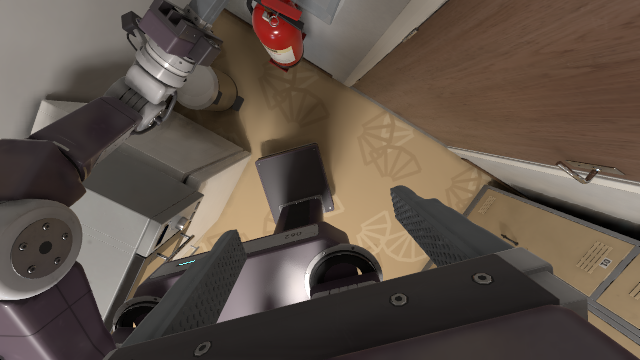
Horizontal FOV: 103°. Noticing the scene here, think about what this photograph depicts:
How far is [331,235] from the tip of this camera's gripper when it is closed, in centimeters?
30.3

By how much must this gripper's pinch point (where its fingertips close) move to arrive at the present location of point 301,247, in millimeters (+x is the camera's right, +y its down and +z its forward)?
(-31, 89, 274)

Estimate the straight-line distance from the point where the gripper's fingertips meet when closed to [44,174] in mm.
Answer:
277

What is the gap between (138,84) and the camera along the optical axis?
0.375 meters

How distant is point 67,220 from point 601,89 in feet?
2.745

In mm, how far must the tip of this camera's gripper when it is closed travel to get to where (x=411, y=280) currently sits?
118

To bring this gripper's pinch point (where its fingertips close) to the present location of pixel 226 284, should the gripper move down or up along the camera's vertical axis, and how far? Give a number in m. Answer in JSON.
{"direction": "down", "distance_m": 0.028}

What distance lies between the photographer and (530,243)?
133.6 centimetres

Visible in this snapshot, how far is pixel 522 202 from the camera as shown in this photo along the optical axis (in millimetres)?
1497

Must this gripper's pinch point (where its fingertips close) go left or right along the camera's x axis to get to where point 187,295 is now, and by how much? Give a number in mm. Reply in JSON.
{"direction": "left", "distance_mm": 56}

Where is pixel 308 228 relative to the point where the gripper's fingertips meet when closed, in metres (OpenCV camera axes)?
(-0.021, 0.065, 0.323)

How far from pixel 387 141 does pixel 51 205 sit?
1716 mm

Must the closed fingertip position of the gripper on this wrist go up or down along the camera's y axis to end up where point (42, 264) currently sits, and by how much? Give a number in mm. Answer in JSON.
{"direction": "down", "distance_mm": 47}

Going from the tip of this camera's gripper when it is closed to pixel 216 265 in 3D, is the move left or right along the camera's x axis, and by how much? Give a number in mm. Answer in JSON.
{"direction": "left", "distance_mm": 54}

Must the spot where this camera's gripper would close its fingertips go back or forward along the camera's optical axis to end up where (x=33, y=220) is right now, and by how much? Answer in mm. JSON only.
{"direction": "forward", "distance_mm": 46}

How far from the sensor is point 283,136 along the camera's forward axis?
174.6cm

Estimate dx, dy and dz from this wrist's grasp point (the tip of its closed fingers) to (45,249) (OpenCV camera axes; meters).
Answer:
(-0.254, 0.034, 0.056)

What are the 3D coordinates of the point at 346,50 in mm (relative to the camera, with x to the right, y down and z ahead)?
(105, -512, 1013)

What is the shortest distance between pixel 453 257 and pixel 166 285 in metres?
0.521

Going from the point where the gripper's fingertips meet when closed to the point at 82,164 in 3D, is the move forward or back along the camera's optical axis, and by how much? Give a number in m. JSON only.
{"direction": "forward", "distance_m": 0.099}
